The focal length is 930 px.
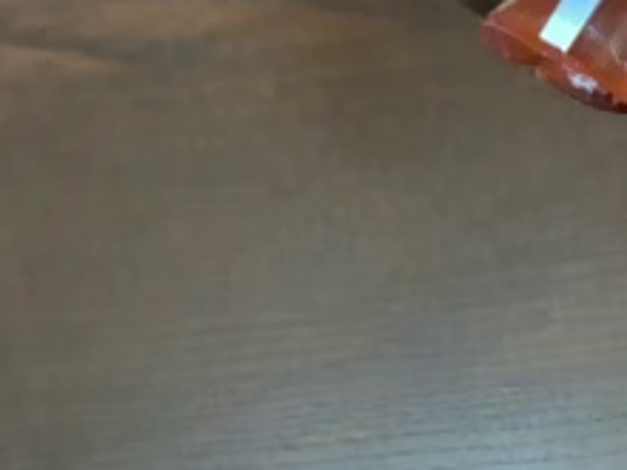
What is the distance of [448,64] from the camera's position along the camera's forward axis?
0.286m

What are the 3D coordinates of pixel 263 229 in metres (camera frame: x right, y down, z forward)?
(-0.013, -0.002, 0.292)

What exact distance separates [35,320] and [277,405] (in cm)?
7.4

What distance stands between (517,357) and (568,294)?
25 mm

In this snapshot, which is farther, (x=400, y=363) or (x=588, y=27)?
(x=400, y=363)

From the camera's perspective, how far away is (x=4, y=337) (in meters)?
0.300

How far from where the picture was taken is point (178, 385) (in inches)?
11.57

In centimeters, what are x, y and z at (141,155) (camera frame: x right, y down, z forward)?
(-4.8, -2.3, 29.7)

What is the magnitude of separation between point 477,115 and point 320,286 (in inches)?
2.79

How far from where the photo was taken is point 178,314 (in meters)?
0.294

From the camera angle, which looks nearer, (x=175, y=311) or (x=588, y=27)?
(x=588, y=27)

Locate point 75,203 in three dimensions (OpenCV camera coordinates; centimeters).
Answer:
(-6.7, -0.9, 29.9)

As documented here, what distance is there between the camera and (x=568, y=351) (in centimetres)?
27.9

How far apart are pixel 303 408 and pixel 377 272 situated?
0.154 ft

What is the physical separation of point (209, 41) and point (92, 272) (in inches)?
3.02

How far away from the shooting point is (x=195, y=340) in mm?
294

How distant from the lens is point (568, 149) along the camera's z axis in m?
0.280

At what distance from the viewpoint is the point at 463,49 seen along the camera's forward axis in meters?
0.285

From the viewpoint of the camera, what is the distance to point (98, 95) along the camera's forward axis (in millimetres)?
299

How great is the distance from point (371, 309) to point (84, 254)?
85mm
